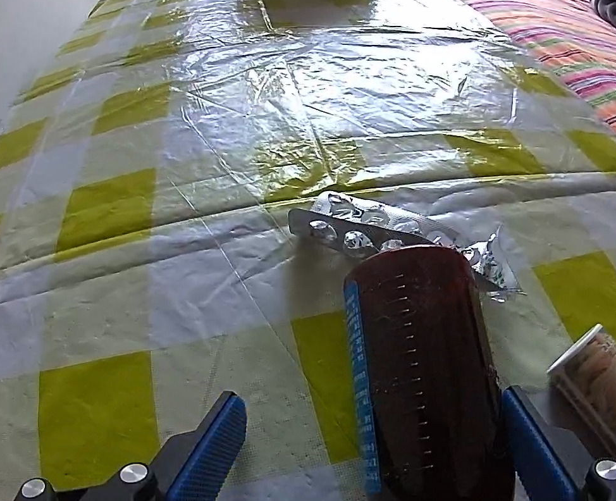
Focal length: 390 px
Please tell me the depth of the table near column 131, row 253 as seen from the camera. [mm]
168 mm
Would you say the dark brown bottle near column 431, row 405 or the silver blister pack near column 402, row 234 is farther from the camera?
the silver blister pack
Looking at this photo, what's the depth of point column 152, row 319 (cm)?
14.6 cm
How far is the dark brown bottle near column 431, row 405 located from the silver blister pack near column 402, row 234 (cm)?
8.6 cm
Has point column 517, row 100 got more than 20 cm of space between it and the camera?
yes
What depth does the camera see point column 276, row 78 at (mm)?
267 mm
